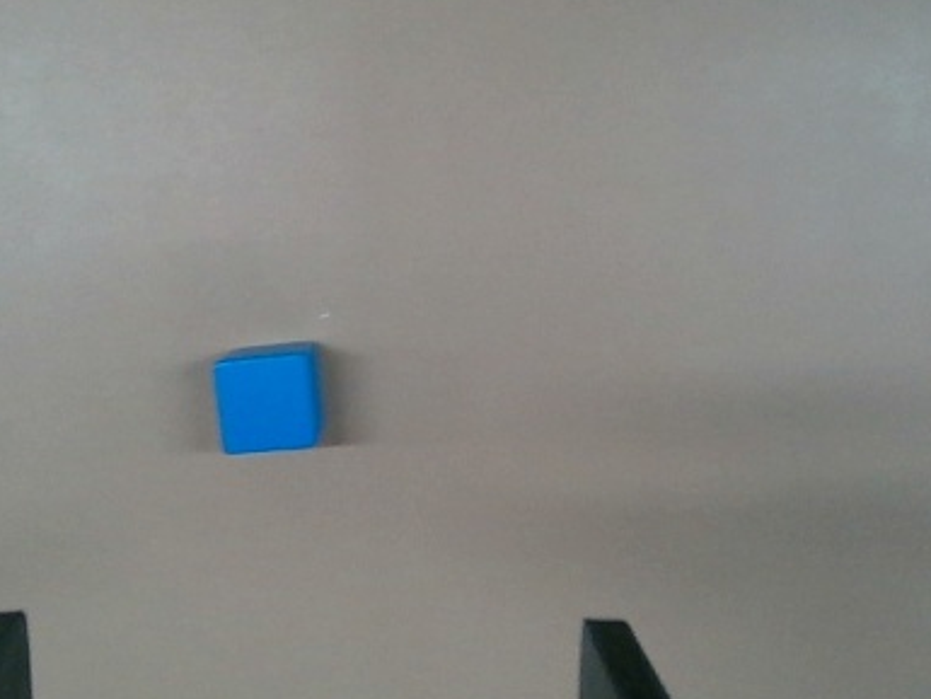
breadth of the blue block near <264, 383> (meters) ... 0.055
